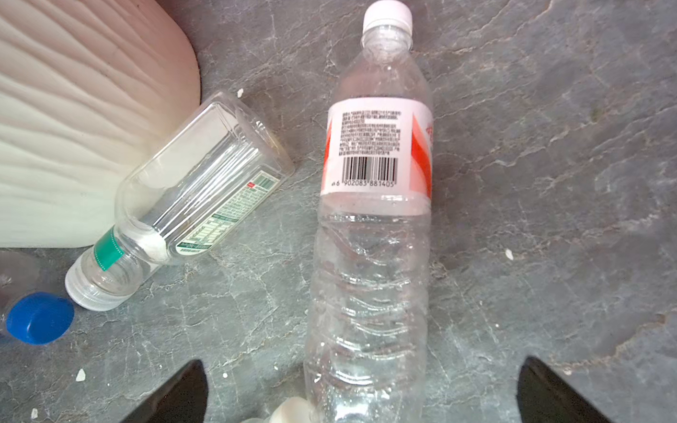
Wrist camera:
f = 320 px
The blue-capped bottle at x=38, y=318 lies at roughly 9 inches from the camera.
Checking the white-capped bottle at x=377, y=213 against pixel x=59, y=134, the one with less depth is the white-capped bottle at x=377, y=213.
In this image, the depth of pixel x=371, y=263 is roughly 6 inches.
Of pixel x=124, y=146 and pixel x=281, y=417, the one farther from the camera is pixel x=124, y=146.
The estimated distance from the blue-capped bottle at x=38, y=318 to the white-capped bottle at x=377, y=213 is 10 inches.
